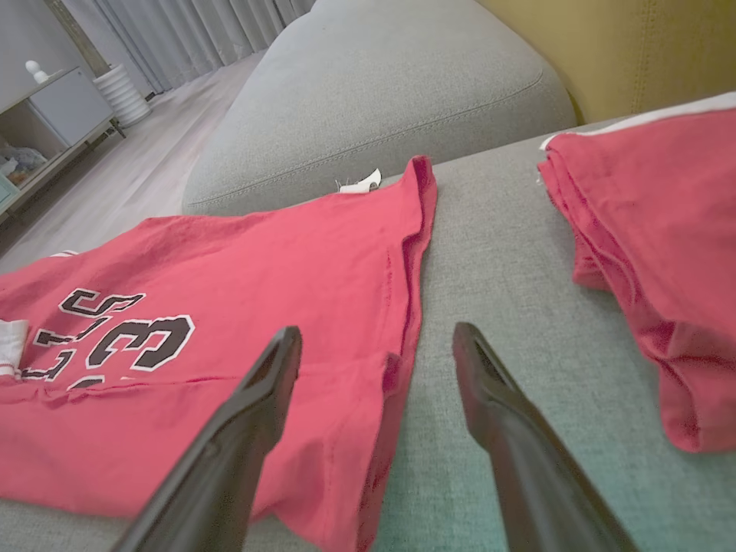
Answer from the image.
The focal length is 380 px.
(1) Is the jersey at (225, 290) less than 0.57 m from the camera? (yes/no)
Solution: Yes
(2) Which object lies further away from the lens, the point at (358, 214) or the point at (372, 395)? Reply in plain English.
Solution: From the camera's viewpoint, the farther of the point at (358, 214) and the point at (372, 395) is the point at (358, 214).
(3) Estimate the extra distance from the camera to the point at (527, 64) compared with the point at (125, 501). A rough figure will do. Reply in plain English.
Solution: The additional distance from the camera to the point at (527, 64), beyond the point at (125, 501), is 0.31 m.
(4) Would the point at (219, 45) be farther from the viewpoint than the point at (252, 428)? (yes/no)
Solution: Yes
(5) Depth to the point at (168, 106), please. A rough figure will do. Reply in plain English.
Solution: From the viewpoint of this photo, the point at (168, 106) is 2.90 m away.
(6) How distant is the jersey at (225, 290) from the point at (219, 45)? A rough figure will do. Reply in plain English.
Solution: A straight line from the point at (219, 45) to the jersey at (225, 290) would be 3.68 m long.
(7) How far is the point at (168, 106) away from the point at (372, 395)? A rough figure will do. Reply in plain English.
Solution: The distance from the point at (168, 106) to the point at (372, 395) is 3.40 m.
